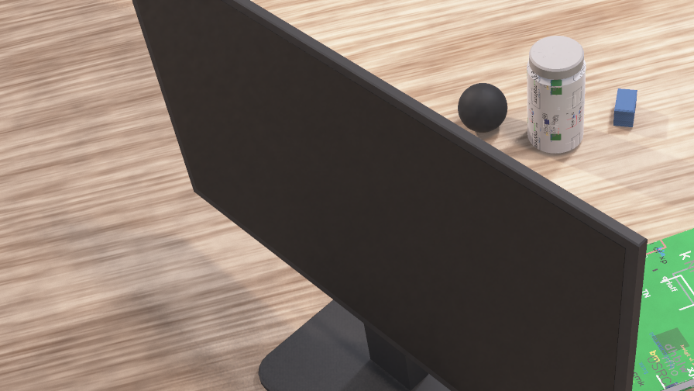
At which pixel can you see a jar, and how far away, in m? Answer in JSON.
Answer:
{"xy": [555, 94], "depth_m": 1.238}

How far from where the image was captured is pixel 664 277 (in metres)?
1.158

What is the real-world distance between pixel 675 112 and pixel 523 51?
20.5 cm

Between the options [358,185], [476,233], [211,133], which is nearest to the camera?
[476,233]

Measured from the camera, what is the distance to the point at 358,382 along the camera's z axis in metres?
1.127

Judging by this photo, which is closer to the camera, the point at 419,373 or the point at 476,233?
the point at 476,233

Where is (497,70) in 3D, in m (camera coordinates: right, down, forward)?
(0.183, -0.152, 1.416)

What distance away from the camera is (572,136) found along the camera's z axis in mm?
1289

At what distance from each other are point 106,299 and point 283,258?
233 mm

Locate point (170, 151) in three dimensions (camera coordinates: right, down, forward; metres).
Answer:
(-0.211, -0.052, 1.391)

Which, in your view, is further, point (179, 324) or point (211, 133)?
point (179, 324)

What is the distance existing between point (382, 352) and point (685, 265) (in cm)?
32.0

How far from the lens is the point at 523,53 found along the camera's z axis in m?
1.431

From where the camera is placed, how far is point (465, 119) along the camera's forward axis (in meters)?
1.322

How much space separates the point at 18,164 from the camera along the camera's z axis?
4.618ft

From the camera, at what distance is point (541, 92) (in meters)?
1.244

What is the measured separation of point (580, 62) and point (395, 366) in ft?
1.247

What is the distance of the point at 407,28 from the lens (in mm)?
1490

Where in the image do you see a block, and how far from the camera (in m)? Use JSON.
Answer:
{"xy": [625, 108], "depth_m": 1.309}

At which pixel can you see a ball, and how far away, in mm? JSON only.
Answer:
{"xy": [482, 107], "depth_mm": 1306}
